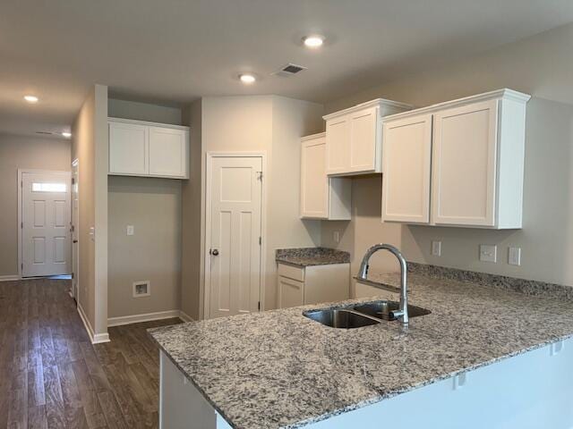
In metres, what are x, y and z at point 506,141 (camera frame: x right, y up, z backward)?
(1.39, 0.46, -2.50)

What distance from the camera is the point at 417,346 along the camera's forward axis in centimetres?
157

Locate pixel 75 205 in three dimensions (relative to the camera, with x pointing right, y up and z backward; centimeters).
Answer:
(-302, 13, -567)

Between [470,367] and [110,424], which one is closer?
[470,367]

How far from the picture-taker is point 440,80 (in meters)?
3.23

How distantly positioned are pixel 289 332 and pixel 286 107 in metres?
3.06

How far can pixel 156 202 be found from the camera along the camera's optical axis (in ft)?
15.9

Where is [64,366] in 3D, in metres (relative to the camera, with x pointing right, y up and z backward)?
(-1.92, -1.32, -3.42)

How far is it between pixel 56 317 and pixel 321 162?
3.82 metres

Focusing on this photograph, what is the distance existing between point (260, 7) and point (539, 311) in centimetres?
233

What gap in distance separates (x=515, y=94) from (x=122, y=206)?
4077 millimetres

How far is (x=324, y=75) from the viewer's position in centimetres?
352

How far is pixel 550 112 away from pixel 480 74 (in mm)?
615

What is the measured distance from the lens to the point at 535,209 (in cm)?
260

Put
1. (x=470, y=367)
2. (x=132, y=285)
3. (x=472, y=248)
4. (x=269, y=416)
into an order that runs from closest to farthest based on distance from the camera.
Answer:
(x=269, y=416), (x=470, y=367), (x=472, y=248), (x=132, y=285)

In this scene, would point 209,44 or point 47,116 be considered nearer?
point 209,44

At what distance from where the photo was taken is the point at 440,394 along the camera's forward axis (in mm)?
1614

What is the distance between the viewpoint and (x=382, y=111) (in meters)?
3.22

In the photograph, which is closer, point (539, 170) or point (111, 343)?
point (539, 170)

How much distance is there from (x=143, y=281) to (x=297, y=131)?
2.58 m

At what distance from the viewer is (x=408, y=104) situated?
346 centimetres

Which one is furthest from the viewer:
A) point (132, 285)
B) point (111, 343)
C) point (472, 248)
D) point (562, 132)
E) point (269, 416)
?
point (132, 285)

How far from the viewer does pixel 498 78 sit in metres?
2.83
